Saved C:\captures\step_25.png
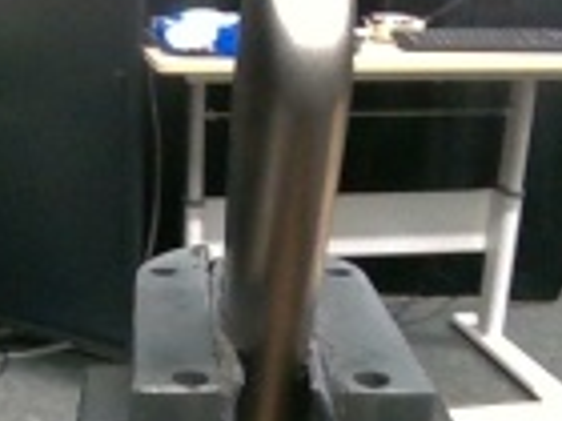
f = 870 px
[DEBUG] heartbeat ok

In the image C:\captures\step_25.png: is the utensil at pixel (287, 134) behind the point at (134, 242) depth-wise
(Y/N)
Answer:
N
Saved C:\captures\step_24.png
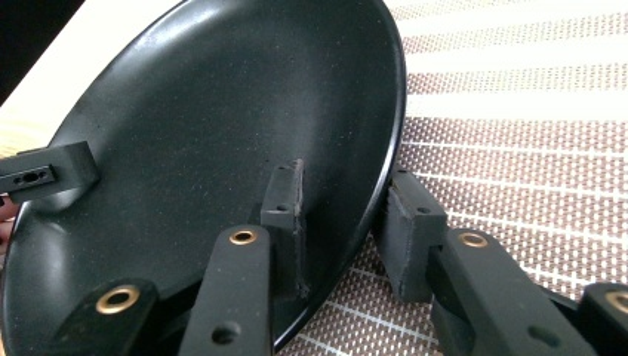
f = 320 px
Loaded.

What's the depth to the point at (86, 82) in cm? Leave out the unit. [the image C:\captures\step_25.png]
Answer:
158
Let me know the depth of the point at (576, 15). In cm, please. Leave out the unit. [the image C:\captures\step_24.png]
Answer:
12
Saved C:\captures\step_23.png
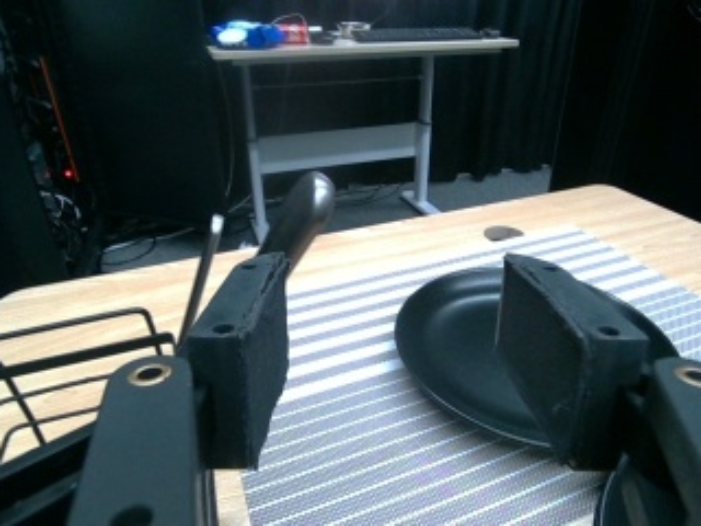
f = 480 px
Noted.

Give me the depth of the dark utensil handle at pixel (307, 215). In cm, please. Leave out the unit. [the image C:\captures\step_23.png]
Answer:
10
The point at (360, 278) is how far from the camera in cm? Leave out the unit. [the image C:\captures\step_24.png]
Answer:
10
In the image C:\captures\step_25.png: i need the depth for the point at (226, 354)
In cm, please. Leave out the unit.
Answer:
9
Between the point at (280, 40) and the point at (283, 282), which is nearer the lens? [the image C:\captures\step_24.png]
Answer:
point at (283, 282)
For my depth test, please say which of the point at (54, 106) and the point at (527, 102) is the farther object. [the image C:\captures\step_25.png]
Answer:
point at (527, 102)
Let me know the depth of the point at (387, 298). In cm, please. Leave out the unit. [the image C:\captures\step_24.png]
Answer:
10
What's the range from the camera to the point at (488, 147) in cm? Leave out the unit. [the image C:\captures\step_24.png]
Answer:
11
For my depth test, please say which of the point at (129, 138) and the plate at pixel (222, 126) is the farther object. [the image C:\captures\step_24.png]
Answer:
point at (129, 138)
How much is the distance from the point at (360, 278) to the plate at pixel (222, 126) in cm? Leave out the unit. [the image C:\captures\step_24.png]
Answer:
10
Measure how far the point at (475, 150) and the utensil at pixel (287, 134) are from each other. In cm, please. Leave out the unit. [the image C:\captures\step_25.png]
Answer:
208
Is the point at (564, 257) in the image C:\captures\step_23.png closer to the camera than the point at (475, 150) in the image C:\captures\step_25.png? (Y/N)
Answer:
Y
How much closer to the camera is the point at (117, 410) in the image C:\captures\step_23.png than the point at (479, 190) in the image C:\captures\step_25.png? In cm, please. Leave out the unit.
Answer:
208
